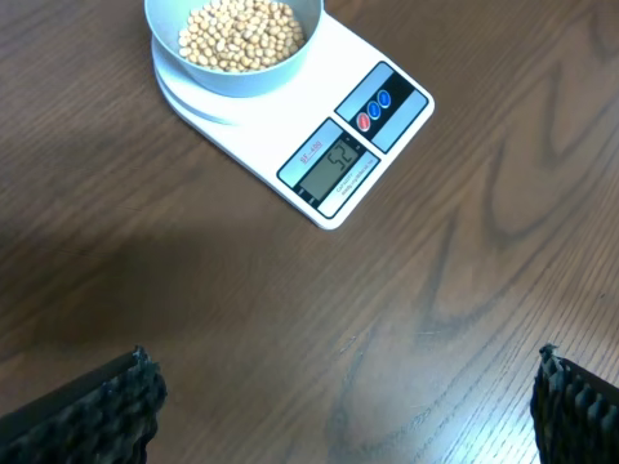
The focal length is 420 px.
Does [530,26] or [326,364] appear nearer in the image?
[326,364]

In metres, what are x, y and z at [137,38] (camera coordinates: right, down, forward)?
(-0.150, -0.170, 0.382)

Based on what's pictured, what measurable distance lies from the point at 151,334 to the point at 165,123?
171mm

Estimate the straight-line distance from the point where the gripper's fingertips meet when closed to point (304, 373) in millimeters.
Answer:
223

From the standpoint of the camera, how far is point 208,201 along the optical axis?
341 mm

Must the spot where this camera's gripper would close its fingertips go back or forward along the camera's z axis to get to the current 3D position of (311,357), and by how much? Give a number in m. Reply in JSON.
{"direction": "forward", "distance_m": 0.214}

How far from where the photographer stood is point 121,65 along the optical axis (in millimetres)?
373

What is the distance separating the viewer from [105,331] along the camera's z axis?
0.312 metres

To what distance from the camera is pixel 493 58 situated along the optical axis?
38.8 cm

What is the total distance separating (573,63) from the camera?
39.0cm

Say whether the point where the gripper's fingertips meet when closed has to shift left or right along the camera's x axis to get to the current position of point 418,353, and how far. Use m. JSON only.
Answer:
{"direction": "right", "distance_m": 0.075}

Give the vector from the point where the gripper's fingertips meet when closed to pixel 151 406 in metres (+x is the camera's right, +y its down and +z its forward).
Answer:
(-0.045, 0.007, 0.006)

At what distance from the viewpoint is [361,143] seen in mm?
339

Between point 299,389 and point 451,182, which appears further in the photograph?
point 451,182

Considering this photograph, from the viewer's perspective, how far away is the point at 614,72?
1.274 ft

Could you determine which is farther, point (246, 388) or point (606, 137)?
point (606, 137)

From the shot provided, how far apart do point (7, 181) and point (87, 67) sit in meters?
0.113

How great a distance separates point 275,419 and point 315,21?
28.6 centimetres

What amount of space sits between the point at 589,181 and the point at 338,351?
272 millimetres

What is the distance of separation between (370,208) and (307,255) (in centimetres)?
6.5

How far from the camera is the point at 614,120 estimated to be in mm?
373

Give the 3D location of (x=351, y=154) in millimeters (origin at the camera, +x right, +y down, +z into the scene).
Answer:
(35, -63, 337)

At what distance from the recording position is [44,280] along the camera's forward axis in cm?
32.1

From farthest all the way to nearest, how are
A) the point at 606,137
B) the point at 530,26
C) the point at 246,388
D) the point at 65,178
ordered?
the point at 530,26 > the point at 606,137 > the point at 65,178 > the point at 246,388

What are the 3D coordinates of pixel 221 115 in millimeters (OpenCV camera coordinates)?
(-66, -88, 324)

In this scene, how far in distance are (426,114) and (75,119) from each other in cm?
29.0

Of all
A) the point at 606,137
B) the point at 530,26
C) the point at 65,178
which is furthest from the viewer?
the point at 530,26
